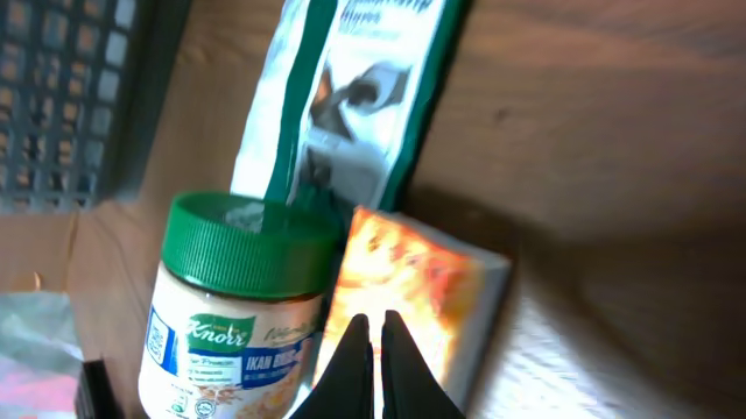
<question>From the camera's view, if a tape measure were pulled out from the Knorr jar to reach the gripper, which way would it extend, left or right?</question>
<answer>right</answer>
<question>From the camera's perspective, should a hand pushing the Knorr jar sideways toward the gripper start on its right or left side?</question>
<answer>left</answer>
